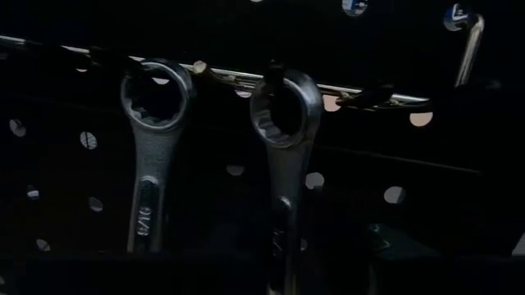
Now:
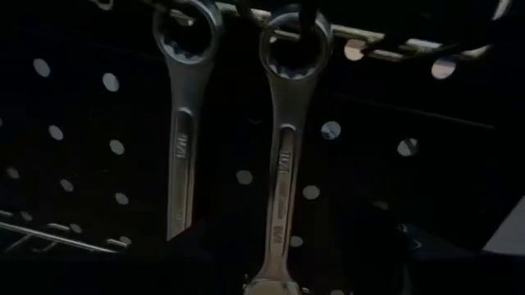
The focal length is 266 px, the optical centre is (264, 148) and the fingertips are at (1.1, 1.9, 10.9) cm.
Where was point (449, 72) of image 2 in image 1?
[428, 120]
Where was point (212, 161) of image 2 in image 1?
[185, 219]
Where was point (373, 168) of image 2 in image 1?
[362, 217]
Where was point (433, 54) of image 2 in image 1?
[407, 108]
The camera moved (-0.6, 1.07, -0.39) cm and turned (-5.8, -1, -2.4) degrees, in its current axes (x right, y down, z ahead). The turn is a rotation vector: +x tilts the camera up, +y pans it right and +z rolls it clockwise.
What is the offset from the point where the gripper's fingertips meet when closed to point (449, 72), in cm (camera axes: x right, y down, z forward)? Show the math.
Match in image 1: (428, 120)
Lens distortion: small
Without the rotation = (428, 120) rotated by (5.8, 1, 2.4) degrees = (439, 99)
Parallax in y = 99 - 72 = 27 px
Pixels from centre = 99 - 148 = -49 px
Depth = (focal length * move down - pixels from centre * move ahead) / parallax = (266 * 1.07 - (-49) * (-0.39)) / 27 = (284.62 - 19.11) / 27 = 265.51 / 27 = 9.8 cm
Right of the camera: about 7.0 cm
Down from the camera: about -2.9 cm
Offset = (right, down, depth) - fingertips = (7.0, -2.9, 9.8) - (1.1, 1.9, 10.9) = (5.9, -4.8, -1.1) cm
Between the fingers? no
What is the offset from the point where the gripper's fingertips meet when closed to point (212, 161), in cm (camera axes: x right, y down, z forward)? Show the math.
Match in image 1: (185, 219)
Lens distortion: small
Without the rotation = (185, 219) rotated by (5.8, 1, 2.4) degrees = (189, 187)
Parallax in y = 187 - 161 = 26 px
Pixels from centre = 187 - 148 = 39 px
Depth = (focal length * move down - pixels from centre * move ahead) / parallax = (266 * 1.07 - 39 * (-0.39)) / 26 = (284.62 - (-15.21)) / 26 = 299.83 / 26 = 11.5 cm
Right of the camera = (x - centre x) * depth / focal length = (212 - 264) * 11.5 / 266 = -2.2 cm
Down from the camera = (y - centre y) * depth / focal length = (161 - 148) * 11.5 / 266 = 0.6 cm
Offset = (right, down, depth) - fingertips = (-2.2, 0.6, 11.5) - (1.1, 1.9, 10.9) = (-3.3, -1.3, 0.6) cm
Between the fingers? maybe
